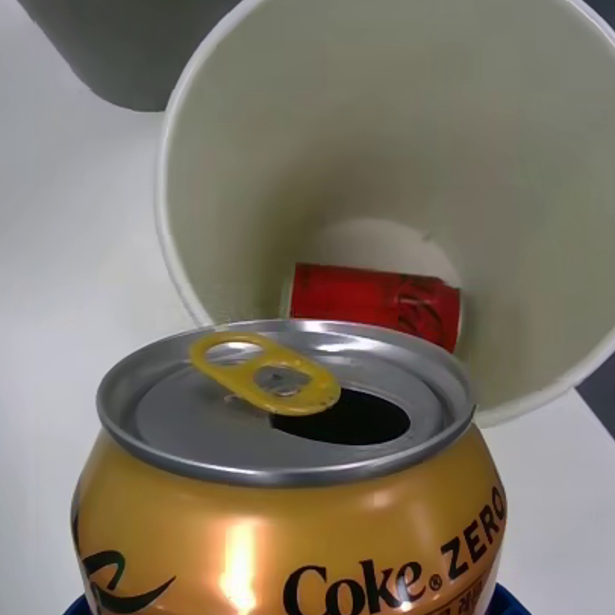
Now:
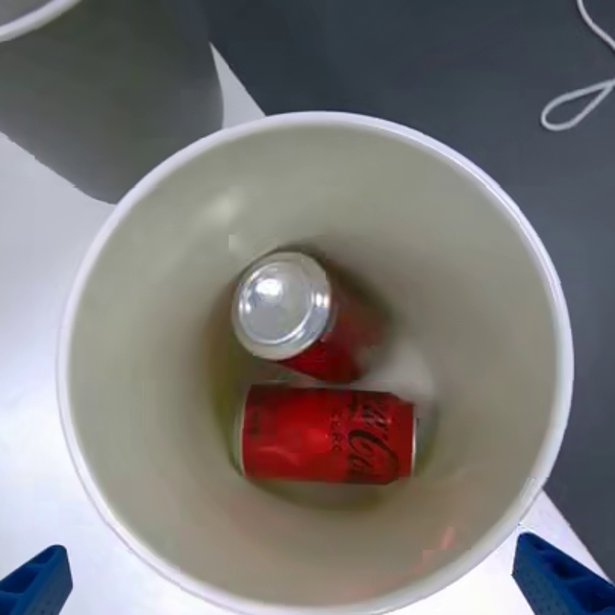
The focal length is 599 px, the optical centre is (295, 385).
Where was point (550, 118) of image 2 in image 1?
hidden
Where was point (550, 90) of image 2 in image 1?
hidden
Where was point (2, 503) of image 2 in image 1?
[24, 416]
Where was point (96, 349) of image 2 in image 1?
[192, 180]
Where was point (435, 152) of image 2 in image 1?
out of view
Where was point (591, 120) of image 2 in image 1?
hidden
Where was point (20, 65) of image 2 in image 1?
out of view
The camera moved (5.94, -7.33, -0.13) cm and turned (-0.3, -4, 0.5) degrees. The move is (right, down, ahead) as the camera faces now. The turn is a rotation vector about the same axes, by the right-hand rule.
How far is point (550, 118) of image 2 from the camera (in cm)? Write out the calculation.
In image 1: hidden, so can't triangulate
Depth ≈ 147.5 cm
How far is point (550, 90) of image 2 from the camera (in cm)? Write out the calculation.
In image 1: hidden, so can't triangulate
Depth ≈ 147.9 cm
